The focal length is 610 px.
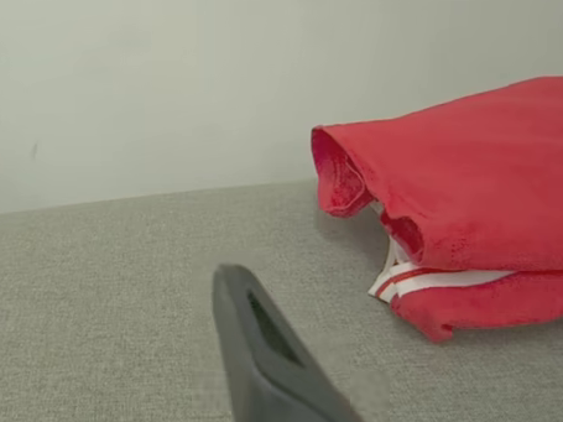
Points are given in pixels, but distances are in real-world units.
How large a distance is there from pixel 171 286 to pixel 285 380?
0.26 meters

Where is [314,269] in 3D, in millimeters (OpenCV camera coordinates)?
(17, 33, 364)

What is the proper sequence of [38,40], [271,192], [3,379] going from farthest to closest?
[38,40], [271,192], [3,379]

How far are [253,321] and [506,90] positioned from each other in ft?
1.21

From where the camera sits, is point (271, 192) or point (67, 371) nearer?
point (67, 371)

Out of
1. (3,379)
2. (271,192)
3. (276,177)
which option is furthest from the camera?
(276,177)

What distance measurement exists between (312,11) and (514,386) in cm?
40.6

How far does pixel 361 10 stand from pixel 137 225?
1.045 feet

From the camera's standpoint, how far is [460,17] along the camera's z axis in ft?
2.06

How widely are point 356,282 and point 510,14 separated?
0.39 m

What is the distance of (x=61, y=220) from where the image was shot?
42.7 cm

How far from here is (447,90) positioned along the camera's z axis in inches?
25.80

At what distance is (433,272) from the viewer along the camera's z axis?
0.31 metres

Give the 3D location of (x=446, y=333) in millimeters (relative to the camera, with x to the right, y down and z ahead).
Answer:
(71, 55, 304)

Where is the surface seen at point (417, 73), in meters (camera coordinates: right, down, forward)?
(0.125, -0.132, 0.642)

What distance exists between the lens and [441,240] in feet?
0.98

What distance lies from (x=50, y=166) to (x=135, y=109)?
0.11 m

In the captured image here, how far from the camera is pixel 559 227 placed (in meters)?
0.31

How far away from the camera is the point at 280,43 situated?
1.976ft

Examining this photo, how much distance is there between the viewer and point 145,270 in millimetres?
359

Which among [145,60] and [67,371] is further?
[145,60]

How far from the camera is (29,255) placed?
0.37 metres

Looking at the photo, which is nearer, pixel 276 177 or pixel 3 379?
pixel 3 379
